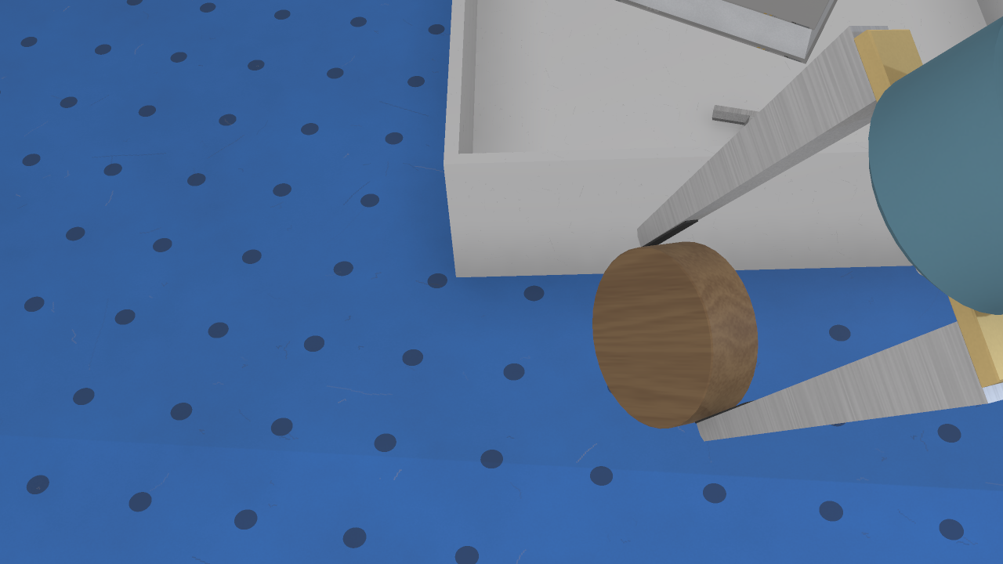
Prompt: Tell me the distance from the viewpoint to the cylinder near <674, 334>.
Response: 41.9 centimeters.

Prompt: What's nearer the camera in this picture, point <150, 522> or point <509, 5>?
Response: Point <150, 522>.

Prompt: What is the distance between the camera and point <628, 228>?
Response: 58.5 centimeters.

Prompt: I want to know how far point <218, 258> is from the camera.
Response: 62.7 centimeters.

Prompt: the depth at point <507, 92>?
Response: 69.5 centimeters.

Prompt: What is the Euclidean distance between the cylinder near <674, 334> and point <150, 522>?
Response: 24.6 centimeters.

